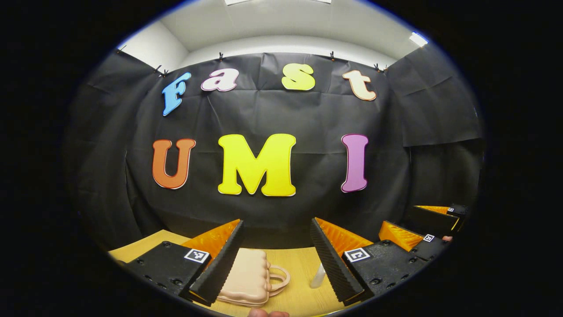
1. Q: distance between the wooden table at 299,264 and point 175,130? Tell me briefly.
Estimated: 860mm.
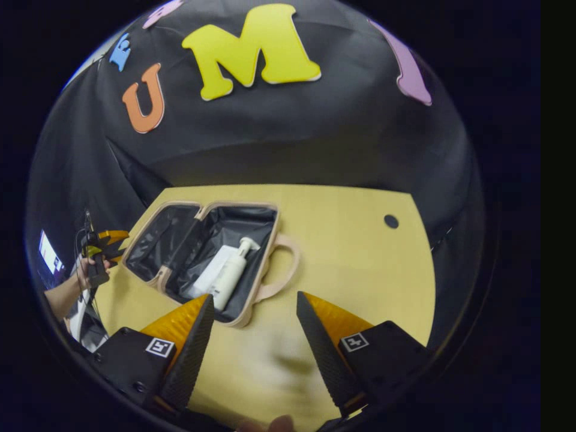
2. Q: distance between point 296,273 and point 269,275? Tell me briefly.
Estimated: 66mm.
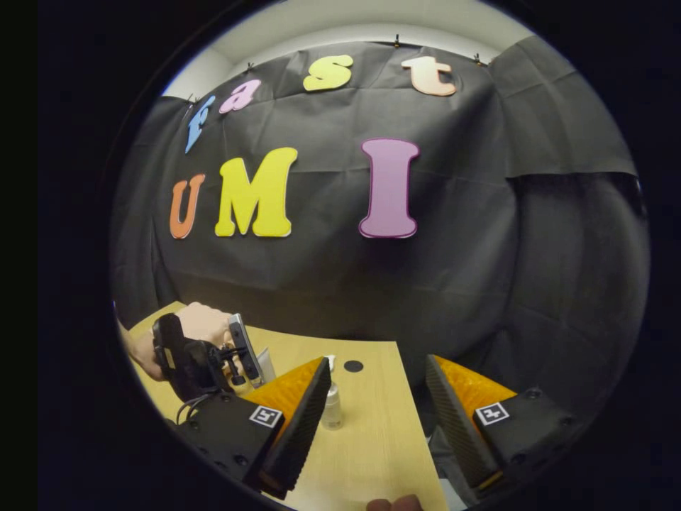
3. Q: distance between the pump bottle at 332,408 and point 257,282? Tell me briefly.
Estimated: 545mm.
